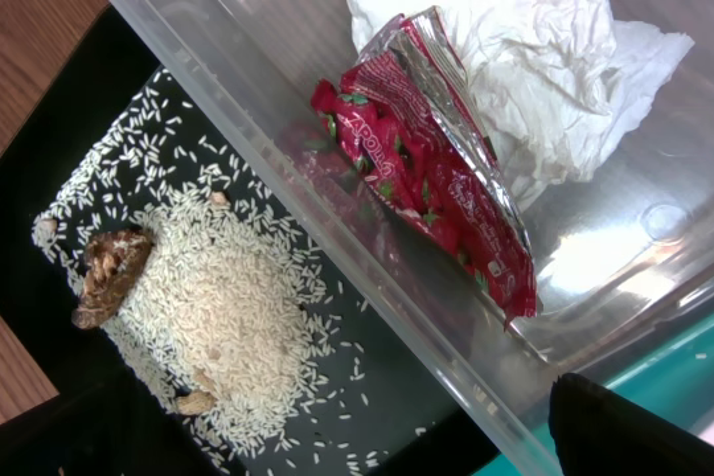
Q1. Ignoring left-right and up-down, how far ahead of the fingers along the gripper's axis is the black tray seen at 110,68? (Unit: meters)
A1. 0.173 m

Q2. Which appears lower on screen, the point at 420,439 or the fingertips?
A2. the point at 420,439

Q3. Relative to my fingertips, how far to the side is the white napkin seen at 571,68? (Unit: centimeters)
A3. 8.6 cm right

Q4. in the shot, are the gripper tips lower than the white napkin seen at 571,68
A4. yes

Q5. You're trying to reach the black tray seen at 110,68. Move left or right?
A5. left

